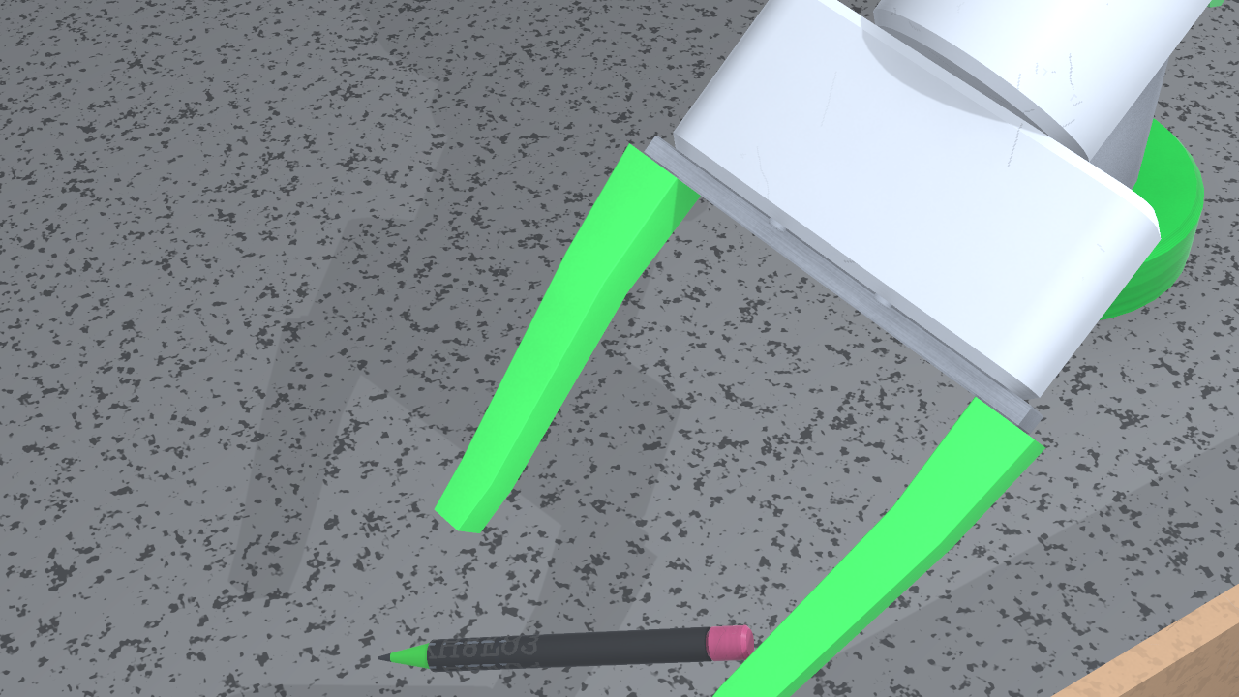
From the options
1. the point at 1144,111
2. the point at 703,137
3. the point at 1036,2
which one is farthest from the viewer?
the point at 1144,111

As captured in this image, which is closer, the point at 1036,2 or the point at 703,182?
the point at 1036,2

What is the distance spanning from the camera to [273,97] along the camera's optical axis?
83.0 centimetres

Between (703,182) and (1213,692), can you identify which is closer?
(1213,692)

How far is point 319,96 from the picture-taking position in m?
0.831

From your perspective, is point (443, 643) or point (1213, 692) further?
point (443, 643)

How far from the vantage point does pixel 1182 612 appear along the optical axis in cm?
59.7

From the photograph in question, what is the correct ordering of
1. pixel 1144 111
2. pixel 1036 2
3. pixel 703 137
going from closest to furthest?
pixel 1036 2
pixel 703 137
pixel 1144 111

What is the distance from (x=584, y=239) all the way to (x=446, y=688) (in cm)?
19.7

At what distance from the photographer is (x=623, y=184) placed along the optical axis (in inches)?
17.59

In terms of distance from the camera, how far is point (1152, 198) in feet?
2.340

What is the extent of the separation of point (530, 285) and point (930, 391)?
0.577 ft

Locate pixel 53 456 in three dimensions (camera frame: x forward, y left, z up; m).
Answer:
(0.653, 0.219, -0.042)

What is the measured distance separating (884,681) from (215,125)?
43.2 centimetres

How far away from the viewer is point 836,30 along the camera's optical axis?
0.423m

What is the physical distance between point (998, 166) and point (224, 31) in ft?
1.867

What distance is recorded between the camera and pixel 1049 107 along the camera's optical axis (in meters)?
0.395

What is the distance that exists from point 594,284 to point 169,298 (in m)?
0.331

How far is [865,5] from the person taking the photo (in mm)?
891

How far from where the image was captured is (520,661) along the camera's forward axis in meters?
0.443

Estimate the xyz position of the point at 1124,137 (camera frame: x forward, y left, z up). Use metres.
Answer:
(0.681, -0.204, 0.085)

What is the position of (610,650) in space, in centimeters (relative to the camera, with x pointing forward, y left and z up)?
(43.3, 0.2, -7.7)

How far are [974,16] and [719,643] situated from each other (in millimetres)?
164
